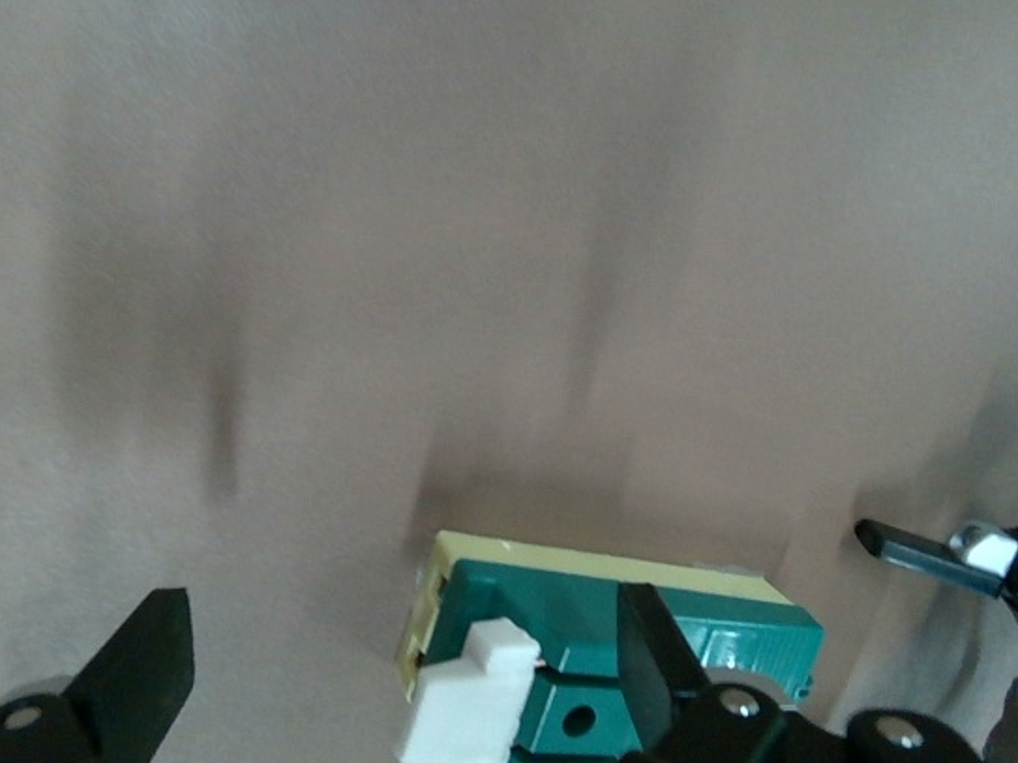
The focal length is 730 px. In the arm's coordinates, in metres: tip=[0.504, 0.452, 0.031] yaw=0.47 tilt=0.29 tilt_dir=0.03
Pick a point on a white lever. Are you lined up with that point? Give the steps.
White lever: at (477, 702)
Going straight down, the gripper lands at: (379, 529)
Gap right in the picture ≈ 0.015 m
Gap up in the picture ≈ -0.022 m
Picture right, in the arm's axes = (cos(yaw), sin(yaw)) = (cos(0.47), sin(0.47)) = (0.892, 0.453)
Picture up, in the arm's axes = (-sin(yaw), cos(yaw)) = (-0.453, 0.892)
Move = gap right × picture right + gap up × picture up = 0.015 × (0.892, 0.453) + (-0.022) × (-0.453, 0.892) = (0.023, -0.013) m
New position = tip + move = (0.504, 0.452) + (0.023, -0.013) = (0.527, 0.439) m
Distance to move = √(0.023² + (-0.013)²) = 0.026 m
Lined up (within 0.02 m)? 0.026 ≥ 0.02, so no
